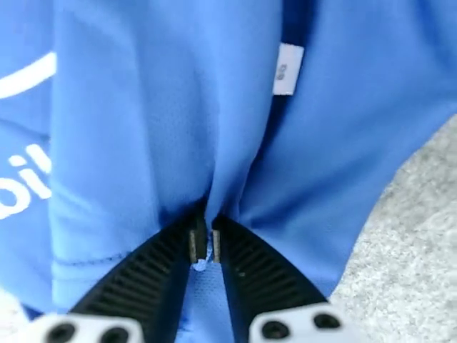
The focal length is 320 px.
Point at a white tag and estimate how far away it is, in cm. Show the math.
Location: (288, 69)
Endpoints: (284, 95), (292, 44)
Size in pixels = √((292 - 284)² + (95 - 44)²) = 52 px
Actual size ≈ 1.6 cm
Distance from the camera = focal length · actual size / size in pixels = 320 · 1.6 / 52 = 9.8 cm
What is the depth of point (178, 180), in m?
0.121
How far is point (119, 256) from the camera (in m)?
0.132
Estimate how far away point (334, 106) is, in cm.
11.1
